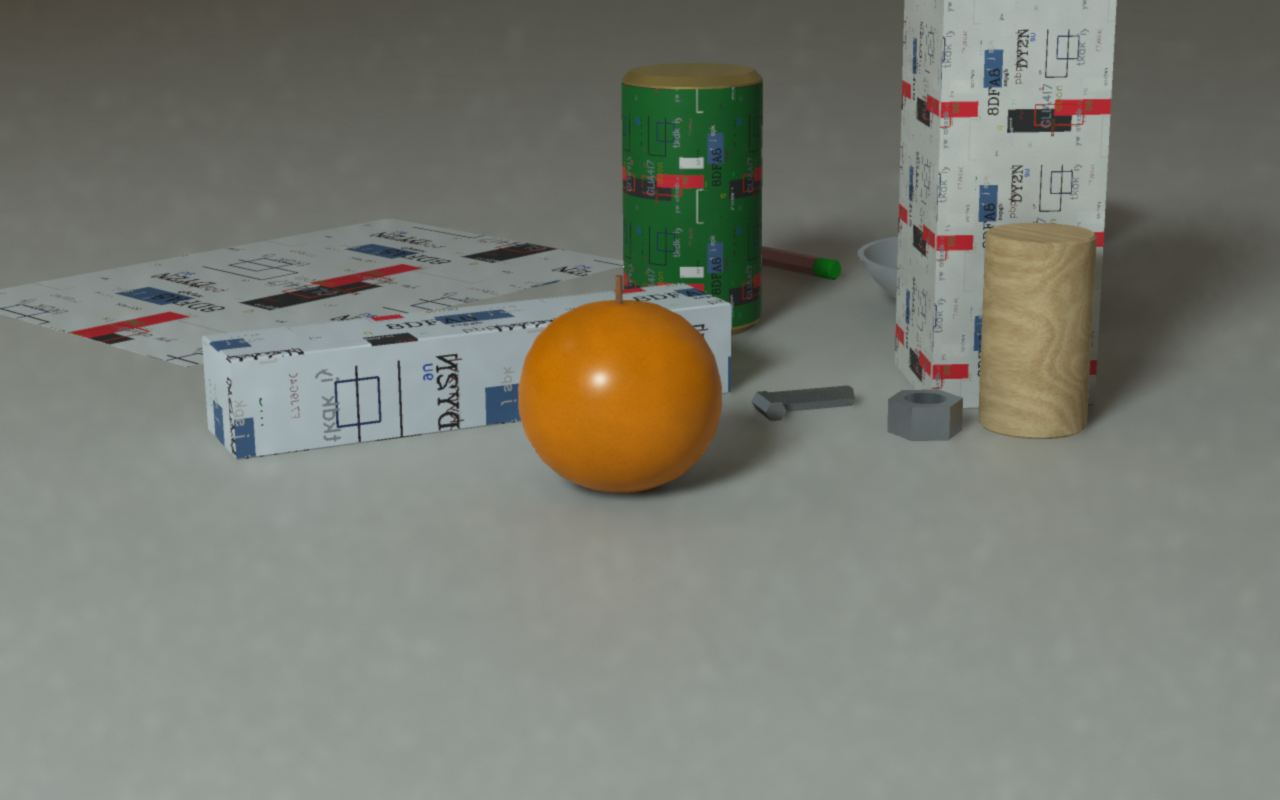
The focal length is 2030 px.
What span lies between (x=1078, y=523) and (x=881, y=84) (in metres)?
1.250

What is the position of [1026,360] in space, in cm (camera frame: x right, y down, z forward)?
(14.9, -1.5, 78.1)

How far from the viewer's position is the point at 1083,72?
0.797 meters

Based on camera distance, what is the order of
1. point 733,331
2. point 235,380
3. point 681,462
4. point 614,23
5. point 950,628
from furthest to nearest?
1. point 614,23
2. point 733,331
3. point 235,380
4. point 681,462
5. point 950,628

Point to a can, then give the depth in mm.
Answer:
(694, 181), 926 mm

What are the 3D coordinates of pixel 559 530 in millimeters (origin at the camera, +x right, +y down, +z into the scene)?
(-27, 44, 691)

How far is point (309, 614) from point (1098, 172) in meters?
0.375

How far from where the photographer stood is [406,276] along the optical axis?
108.9cm

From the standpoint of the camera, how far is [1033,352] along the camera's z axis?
780 millimetres

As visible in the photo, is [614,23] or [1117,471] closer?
[1117,471]

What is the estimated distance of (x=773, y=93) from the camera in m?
1.837

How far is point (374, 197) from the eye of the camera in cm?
132.8

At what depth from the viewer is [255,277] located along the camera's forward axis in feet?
3.574

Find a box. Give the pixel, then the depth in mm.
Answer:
(400, 371), 791 mm

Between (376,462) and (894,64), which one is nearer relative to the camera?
(376,462)

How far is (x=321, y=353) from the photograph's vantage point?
2.543 feet

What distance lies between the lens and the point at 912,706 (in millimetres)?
550

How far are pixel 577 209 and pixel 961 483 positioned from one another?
584 mm

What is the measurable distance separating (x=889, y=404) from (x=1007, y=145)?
113 mm
